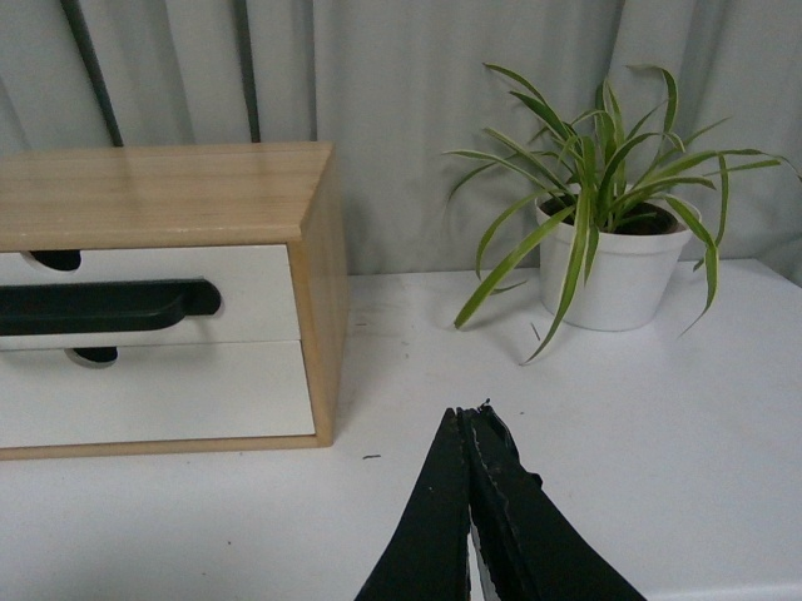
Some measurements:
To be in line with the handle, the fingertips should slide 0.207 meters left.
Measured along the approach axis, the fingertips are short of the handle by 0.211 meters.
